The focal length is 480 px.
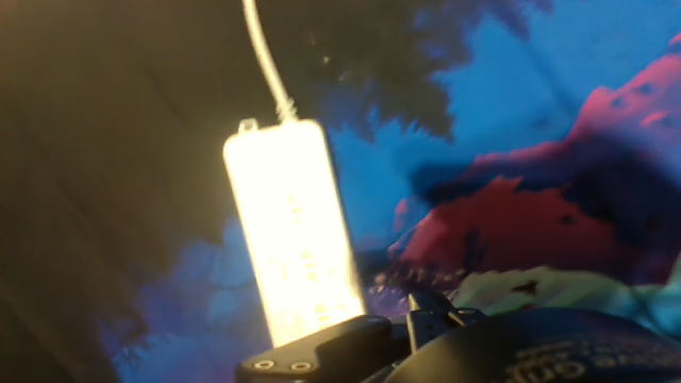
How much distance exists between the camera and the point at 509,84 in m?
0.345

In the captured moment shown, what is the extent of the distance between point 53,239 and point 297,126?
222mm

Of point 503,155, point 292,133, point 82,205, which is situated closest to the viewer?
point 292,133

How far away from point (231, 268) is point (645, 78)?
0.334 meters

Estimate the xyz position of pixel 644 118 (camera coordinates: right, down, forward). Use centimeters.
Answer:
(21.1, -5.3, 34.3)

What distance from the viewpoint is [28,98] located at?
36.6 centimetres

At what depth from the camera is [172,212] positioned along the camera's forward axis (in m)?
0.375

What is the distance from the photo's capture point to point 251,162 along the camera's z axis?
0.338 metres

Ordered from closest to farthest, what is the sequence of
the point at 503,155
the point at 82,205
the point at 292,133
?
the point at 292,133 < the point at 503,155 < the point at 82,205

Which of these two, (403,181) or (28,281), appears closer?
(403,181)

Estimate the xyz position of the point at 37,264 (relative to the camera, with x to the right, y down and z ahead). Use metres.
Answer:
(-0.249, 0.057, 0.388)

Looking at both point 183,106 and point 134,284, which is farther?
point 134,284

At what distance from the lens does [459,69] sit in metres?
0.345

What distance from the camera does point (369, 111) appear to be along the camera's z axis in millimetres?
354

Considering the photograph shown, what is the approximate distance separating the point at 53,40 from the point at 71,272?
17.9 centimetres

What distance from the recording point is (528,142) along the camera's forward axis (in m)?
0.351

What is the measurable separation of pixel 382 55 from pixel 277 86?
7.9cm

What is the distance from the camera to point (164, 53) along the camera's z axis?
0.355 m

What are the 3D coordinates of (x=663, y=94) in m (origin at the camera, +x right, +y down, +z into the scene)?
(0.223, -0.070, 0.340)

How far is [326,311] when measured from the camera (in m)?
0.351

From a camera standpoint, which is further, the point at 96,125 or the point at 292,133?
the point at 96,125

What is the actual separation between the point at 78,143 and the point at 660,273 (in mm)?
451

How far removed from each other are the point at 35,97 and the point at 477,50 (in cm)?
33.1
